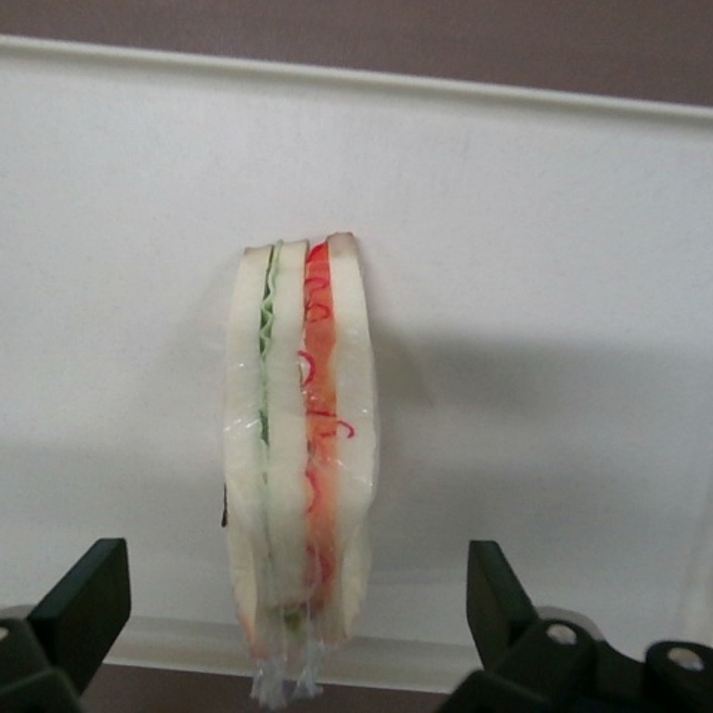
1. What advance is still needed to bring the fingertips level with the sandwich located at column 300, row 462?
17 mm
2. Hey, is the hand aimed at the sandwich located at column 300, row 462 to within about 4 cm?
yes
